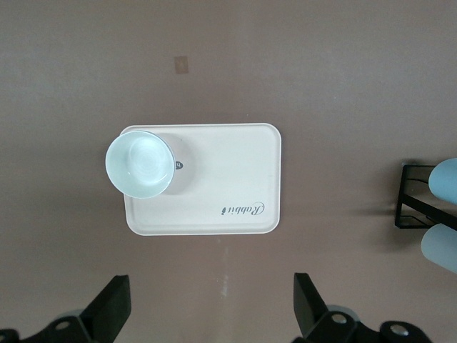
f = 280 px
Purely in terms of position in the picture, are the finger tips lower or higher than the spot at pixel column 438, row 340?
higher
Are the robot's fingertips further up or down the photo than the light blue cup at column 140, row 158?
down
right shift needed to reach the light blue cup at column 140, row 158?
no
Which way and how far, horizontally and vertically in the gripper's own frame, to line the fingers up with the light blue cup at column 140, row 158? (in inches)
left: 6.3 / up: 2.4
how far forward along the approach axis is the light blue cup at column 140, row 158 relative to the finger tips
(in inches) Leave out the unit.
14.2
